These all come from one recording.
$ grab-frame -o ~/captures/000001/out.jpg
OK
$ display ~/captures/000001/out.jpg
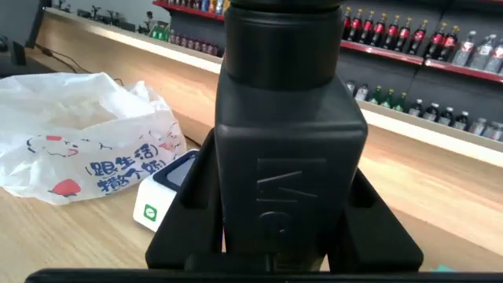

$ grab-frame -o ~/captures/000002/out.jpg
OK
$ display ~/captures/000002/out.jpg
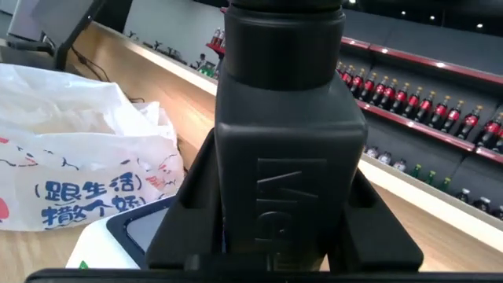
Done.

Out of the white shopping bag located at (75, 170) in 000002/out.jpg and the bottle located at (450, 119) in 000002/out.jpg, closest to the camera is the white shopping bag.
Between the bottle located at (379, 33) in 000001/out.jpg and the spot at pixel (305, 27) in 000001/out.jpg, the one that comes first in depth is the spot at pixel (305, 27) in 000001/out.jpg.
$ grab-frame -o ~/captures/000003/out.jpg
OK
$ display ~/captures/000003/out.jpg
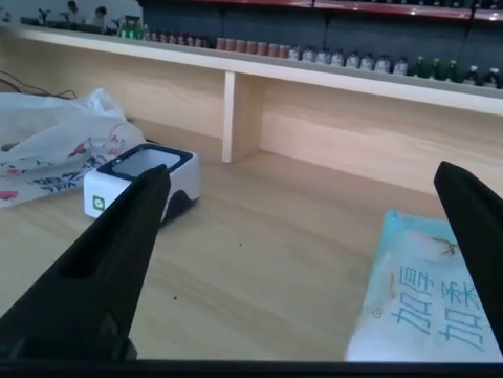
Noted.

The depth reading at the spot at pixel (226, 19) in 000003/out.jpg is 93 in.
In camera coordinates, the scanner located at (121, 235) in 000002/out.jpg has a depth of 8 in.
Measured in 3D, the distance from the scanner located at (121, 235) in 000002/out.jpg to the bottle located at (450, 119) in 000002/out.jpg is 74 in.
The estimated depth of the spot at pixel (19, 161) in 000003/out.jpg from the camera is 17 in.
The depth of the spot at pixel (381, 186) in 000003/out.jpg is 21 in.
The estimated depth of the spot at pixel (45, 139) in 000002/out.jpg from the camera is 9 in.
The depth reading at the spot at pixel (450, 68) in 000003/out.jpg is 67 in.
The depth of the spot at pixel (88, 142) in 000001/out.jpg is 13 in.
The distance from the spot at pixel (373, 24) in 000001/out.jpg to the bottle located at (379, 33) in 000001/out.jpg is 3 in.
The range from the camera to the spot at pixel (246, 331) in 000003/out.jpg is 12 in.
